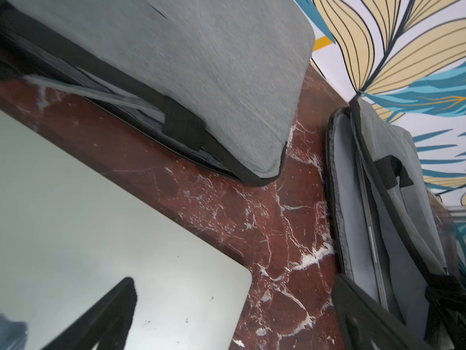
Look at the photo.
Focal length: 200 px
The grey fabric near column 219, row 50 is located 8.2 inches from the end effector's fingertips.
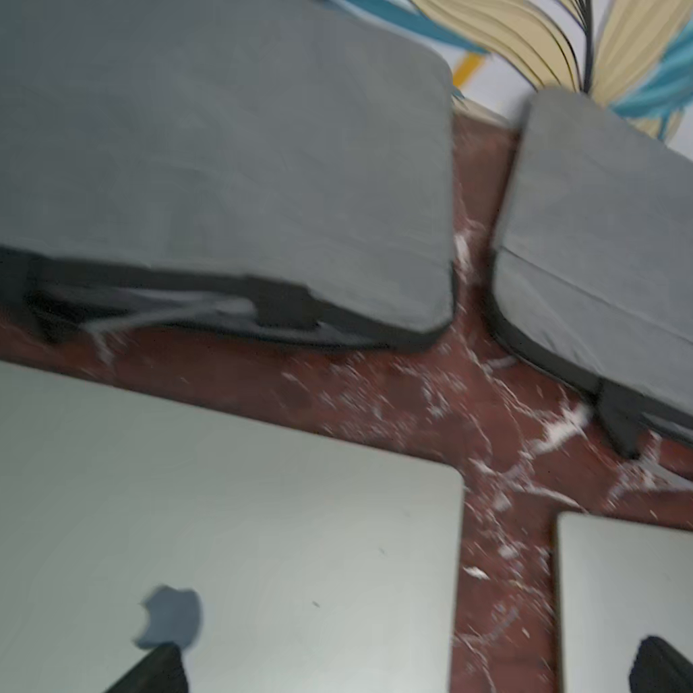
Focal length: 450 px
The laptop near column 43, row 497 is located 9.3 inches from the end effector's fingertips.
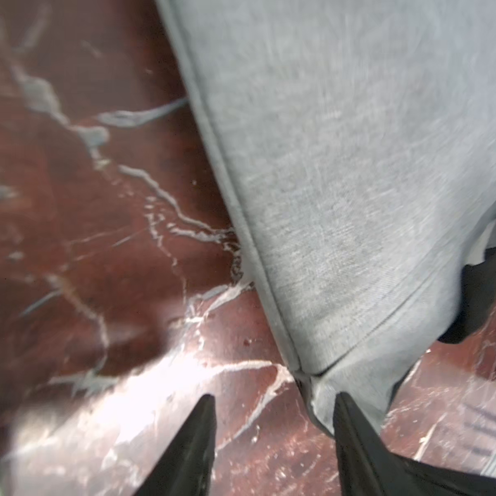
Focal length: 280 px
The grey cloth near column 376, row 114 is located 4.0 inches from the end effector's fingertips.
